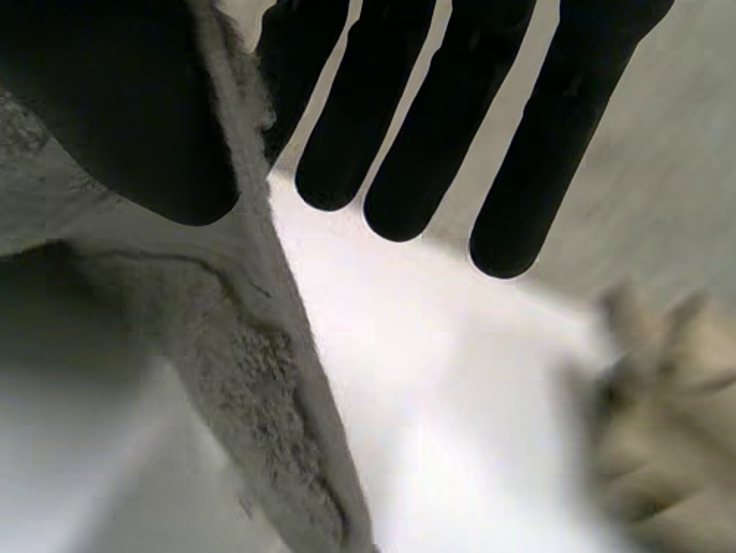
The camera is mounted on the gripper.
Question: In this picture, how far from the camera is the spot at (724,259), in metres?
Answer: The depth is 0.647m.

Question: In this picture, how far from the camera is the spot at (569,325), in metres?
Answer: The depth is 0.643m.

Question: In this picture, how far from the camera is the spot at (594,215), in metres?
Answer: The depth is 0.629m.

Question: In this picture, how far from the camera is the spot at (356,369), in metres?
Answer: The depth is 0.460m.

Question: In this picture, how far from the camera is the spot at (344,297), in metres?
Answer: The depth is 0.522m.

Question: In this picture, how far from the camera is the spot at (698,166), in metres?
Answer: The depth is 0.611m.

